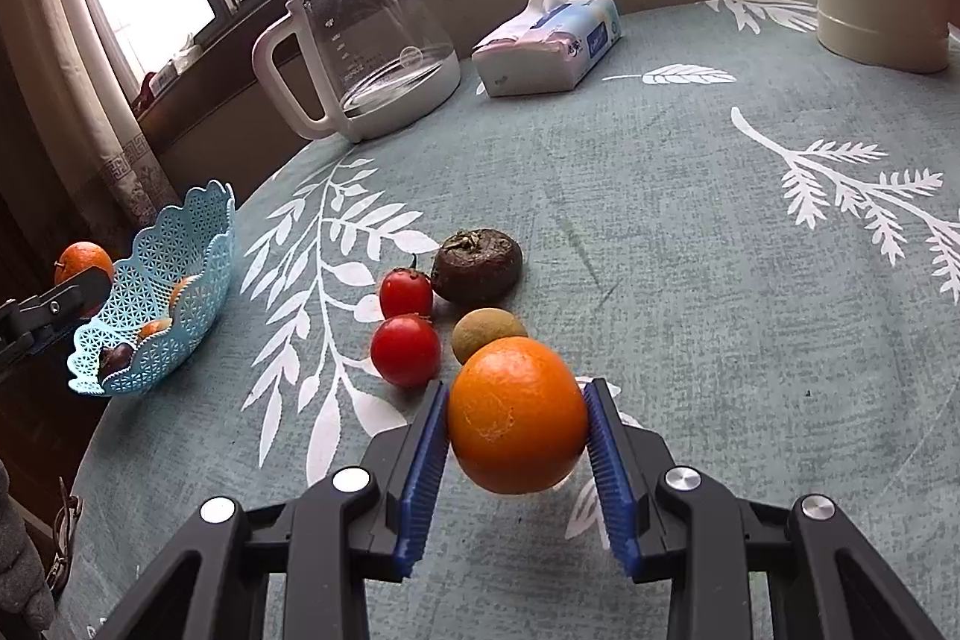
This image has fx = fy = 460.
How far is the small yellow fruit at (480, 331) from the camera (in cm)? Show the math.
Physical size ~ 2.6 cm
Endpoints: (451, 344), (514, 317)
Size in the image = sqrt((514 - 451)**2 + (344 - 317)**2) = 69 px
Distance = focal length * physical size / size in the image = 460 * 2.6 / 69 = 17.3 cm
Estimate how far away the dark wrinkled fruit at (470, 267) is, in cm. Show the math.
Physical size ~ 4.0 cm
Endpoints: (433, 267), (521, 267)
Size in the image = 521 - 433 = 88 px
Distance = focal length * physical size / size in the image = 460 * 4.0 / 88 = 20.9 cm
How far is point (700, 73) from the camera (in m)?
0.29
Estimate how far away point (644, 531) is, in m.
0.07
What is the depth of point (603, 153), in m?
0.26
